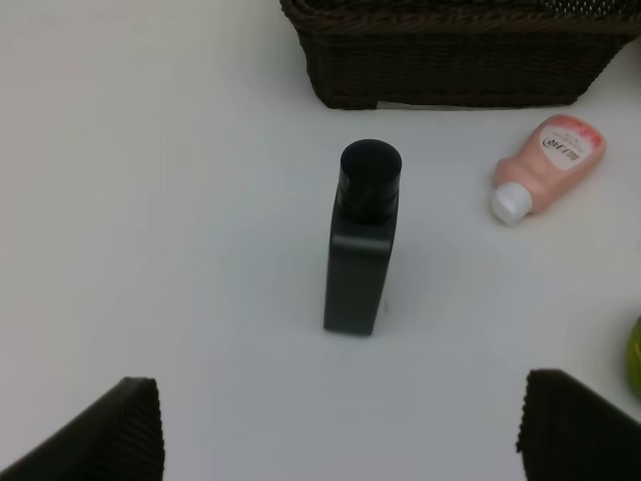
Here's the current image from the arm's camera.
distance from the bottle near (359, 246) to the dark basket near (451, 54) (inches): 9.1
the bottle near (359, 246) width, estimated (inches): 1.3
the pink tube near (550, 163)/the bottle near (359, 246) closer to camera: bottle
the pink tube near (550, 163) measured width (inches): 1.9
